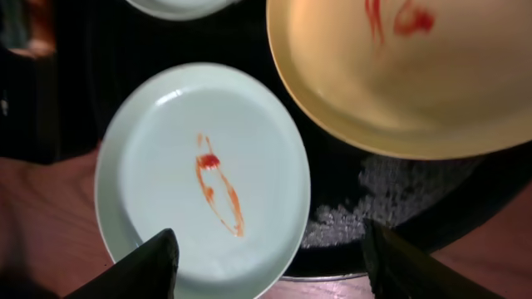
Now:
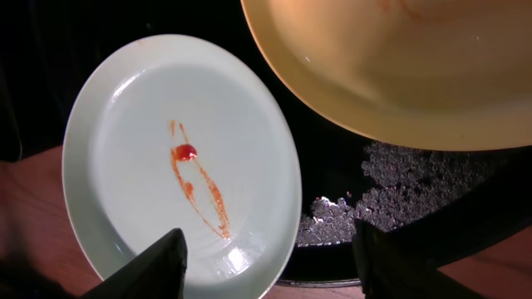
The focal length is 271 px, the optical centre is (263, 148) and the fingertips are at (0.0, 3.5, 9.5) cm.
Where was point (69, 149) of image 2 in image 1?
[105, 153]
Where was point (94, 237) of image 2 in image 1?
[116, 234]
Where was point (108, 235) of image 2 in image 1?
[128, 233]
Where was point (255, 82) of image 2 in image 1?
[276, 106]
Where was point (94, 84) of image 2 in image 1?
[134, 99]
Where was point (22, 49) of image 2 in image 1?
[75, 67]
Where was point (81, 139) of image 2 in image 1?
[116, 145]
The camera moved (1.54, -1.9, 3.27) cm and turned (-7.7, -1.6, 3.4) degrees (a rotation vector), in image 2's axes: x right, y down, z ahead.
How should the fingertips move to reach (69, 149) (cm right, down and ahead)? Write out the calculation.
In image 1: (105, 153)
Lens distortion: small
Corrected for the turn = (105, 153) rotated by (7.7, 1.6, -3.4) degrees = (114, 126)
Disparity in x = 114 − 69 = 45 px
Pixels from centre = 114 − 263 = -149 px
Depth = (focal length × move right − pixels from centre × move ahead) ÷ disparity = (271 × 1.54 − (-149) × 3.27) ÷ 45 = (417.34 − (-487.23)) ÷ 45 = 904.57 ÷ 45 = 20.1 cm
Right of the camera ≈ -14.6 cm
Down from the camera ≈ 0.1 cm
From the fingertips = (right, down, depth) − fingertips = (-14.6, 0.1, 20.1) − (0.0, 3.5, 9.5) = (-14.6, -3.4, 10.6) cm
Between the fingers? no
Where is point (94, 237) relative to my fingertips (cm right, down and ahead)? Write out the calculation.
In image 1: (116, 234)
Lens distortion: small
Corrected for the turn = (116, 234) rotated by (7.7, 1.6, -3.4) degrees = (134, 202)
Disparity in x = 134 − 94 = 40 px
Pixels from centre = 134 − 263 = -129 px
Depth = (focal length × move right − pixels from centre × move ahead) ÷ disparity = (271 × 1.54 − (-129) × 3.27) ÷ 40 = (417.34 − (-421.83)) ÷ 40 = 839.17 ÷ 40 = 21.0 cm
Right of the camera ≈ -13.3 cm
Down from the camera ≈ 7.0 cm
From the fingertips = (right, down, depth) − fingertips = (-13.3, 7.0, 21.0) − (0.0, 3.5, 9.5) = (-13.3, 3.5, 11.5) cm
Between the fingers? no
